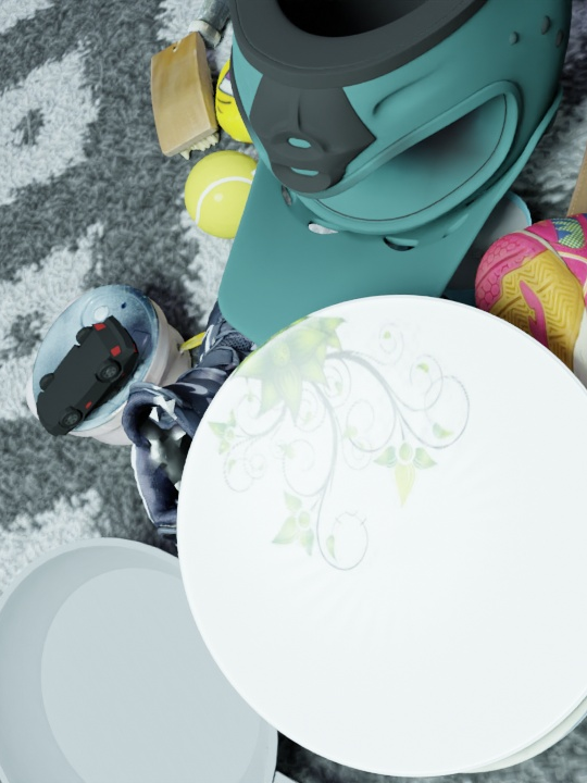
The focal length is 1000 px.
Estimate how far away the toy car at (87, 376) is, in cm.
68.9
